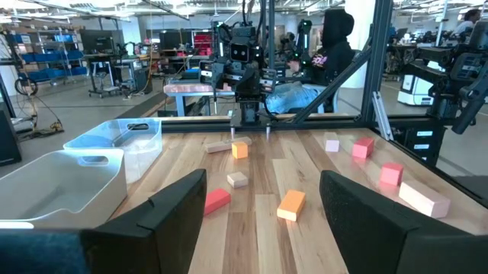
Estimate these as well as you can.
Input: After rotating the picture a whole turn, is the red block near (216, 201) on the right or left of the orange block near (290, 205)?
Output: left
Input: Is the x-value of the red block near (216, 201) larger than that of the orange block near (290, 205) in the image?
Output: no
